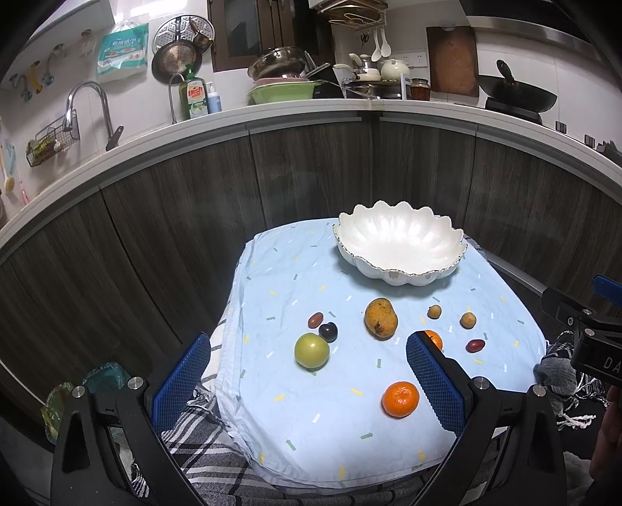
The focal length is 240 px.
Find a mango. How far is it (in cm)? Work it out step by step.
Pixel: (381, 317)
Endpoints: (365, 326), (395, 312)
Span in pixels = sqrt((395 - 365)^2 + (326 - 312)^2) = 33 px
Real span ≈ 4.9 cm
Depth = focal length * real span / span in pixels = 240 * 4.9 / 33 = 35.6 cm
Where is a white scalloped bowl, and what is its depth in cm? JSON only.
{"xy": [400, 243], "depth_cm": 53.4}
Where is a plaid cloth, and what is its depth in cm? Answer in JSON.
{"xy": [202, 448], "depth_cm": 18.7}
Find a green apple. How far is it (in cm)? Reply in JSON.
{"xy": [312, 350], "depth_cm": 29.5}
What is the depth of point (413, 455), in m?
0.189
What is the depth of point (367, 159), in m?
0.791
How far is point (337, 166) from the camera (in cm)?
73.7
